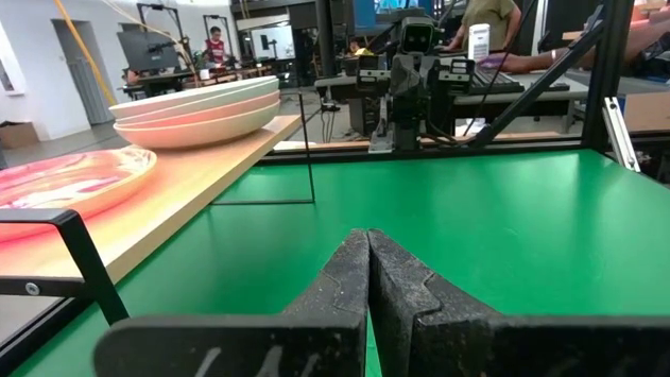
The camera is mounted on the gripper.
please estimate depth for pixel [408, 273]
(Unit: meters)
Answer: 0.075 m
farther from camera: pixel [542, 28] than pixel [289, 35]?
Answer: no
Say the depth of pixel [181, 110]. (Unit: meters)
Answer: 0.330 m
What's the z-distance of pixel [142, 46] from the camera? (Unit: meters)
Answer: 4.076 m
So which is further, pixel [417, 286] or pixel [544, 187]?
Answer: pixel [544, 187]
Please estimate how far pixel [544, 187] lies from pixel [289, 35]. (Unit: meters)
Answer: 4.617 m
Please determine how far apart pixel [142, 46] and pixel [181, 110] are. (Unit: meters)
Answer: 4.609 m
